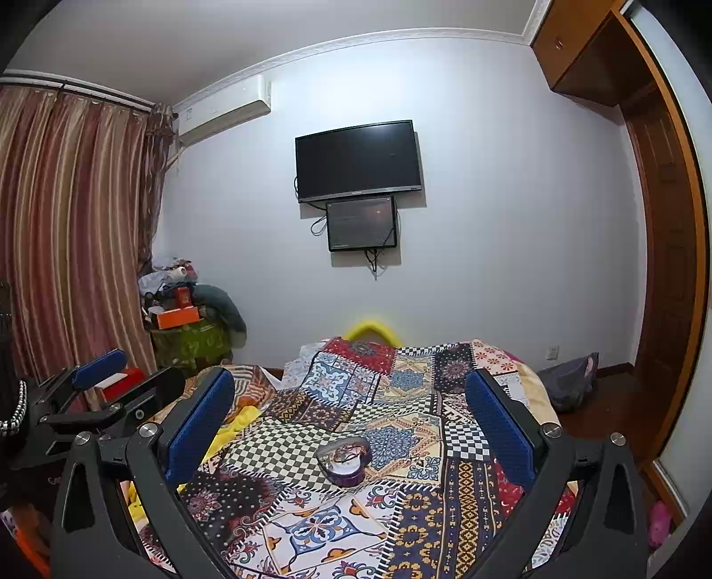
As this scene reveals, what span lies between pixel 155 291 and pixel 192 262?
420 mm

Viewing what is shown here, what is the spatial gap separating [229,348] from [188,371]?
0.455m

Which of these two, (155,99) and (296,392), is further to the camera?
(155,99)

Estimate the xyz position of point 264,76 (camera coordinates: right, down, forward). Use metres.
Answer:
(-0.635, -1.678, 1.556)

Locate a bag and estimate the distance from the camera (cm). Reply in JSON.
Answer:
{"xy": [571, 383], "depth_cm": 113.4}

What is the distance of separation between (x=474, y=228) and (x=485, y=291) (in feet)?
1.212

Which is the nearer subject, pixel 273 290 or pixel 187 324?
pixel 187 324

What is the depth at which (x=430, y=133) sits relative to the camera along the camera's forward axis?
1.389 metres

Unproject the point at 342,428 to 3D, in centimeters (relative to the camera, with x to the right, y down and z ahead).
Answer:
(-1.1, 31.8, 59.8)

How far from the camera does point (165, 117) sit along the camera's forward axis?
5.427ft

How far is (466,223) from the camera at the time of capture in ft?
4.720

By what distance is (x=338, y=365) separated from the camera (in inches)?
33.12

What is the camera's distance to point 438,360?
0.915m

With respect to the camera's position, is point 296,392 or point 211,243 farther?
point 211,243

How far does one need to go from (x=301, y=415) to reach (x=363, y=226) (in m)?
1.128

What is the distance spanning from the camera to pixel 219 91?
160.5 centimetres

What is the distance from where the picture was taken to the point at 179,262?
1.838 metres

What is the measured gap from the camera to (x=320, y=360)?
846 millimetres
